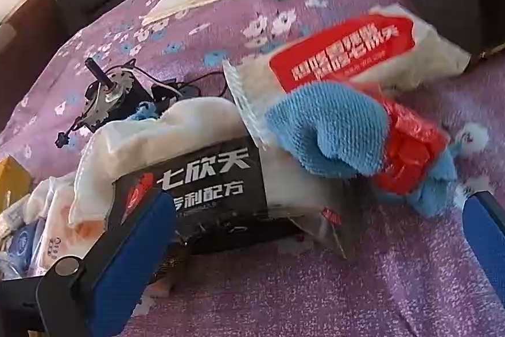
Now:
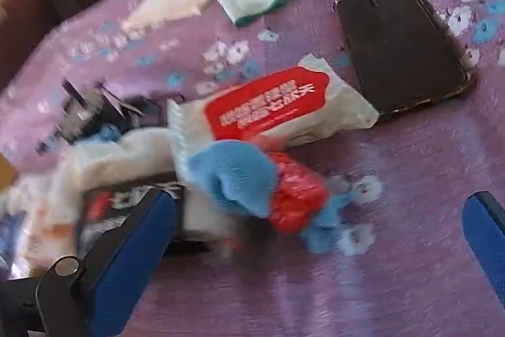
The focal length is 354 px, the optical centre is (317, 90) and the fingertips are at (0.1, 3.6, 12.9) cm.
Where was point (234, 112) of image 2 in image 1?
[309, 63]
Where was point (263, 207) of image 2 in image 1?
[372, 159]
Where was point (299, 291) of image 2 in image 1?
[415, 268]
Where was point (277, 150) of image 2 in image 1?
[376, 93]
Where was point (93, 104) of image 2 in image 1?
[122, 85]
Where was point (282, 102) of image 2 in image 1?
[364, 47]
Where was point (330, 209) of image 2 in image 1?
[447, 158]
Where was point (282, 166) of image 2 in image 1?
[390, 107]
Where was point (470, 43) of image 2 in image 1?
out of view
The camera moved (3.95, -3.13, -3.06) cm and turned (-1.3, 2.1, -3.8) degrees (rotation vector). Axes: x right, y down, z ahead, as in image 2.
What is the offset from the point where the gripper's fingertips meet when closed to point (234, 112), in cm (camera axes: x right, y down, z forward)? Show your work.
In image 1: (309, 63)
Lens distortion: small
Without the rotation = (309, 63) rotated by (1.3, -2.1, 3.8) degrees = (298, 54)
Shift in x = 298 - 234 = 64 px
Pixels from centre = 298 - 317 = -19 px
Depth = (focal length × move right - pixels from centre × move ahead) / shift = (354 × 3.95 - (-19) × (-3.06)) / 64 = (1398.3 - 58.14) / 64 = 1340.16 / 64 = 20.9 cm
Right of the camera = (x - centre x) × depth / focal length = (234 - 317) × 20.9 / 354 = -4.9 cm
Down from the camera = (y - centre y) × depth / focal length = (112 - 90) × 20.9 / 354 = 1.3 cm
From the fingertips = (right, down, depth) - fingertips = (-4.9, 1.3, 20.9) - (0.1, 3.6, 12.9) = (-5.0, -2.3, 8.0) cm
Between the fingers? no
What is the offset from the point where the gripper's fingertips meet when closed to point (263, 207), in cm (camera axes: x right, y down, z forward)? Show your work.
In image 1: (372, 159)
Lens distortion: small
Without the rotation = (372, 159) rotated by (1.3, -2.1, 3.8) degrees = (354, 153)
Shift in x = 354 - 263 = 91 px
Pixels from centre = 354 - 317 = 37 px
Depth = (focal length × move right - pixels from centre × move ahead) / shift = (354 × 3.95 - 37 × (-3.06)) / 91 = (1398.3 - (-113.22)) / 91 = 1511.52 / 91 = 16.6 cm
Right of the camera ≈ -2.7 cm
Down from the camera ≈ 5.8 cm
From the fingertips = (right, down, depth) - fingertips = (-2.7, 5.8, 16.6) - (0.1, 3.6, 12.9) = (-2.8, 2.2, 3.7) cm
Between the fingers? no
